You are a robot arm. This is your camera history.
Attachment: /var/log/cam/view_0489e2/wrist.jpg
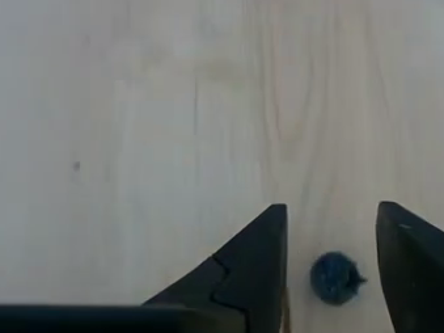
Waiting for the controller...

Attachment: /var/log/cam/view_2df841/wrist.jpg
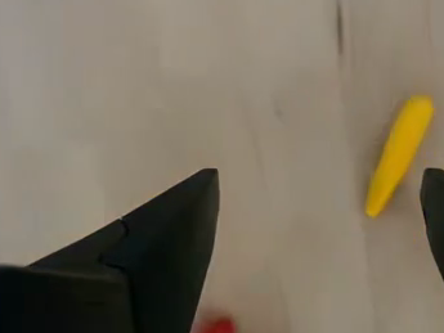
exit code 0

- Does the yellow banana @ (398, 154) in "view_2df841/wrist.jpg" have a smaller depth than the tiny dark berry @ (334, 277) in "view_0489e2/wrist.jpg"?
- nope
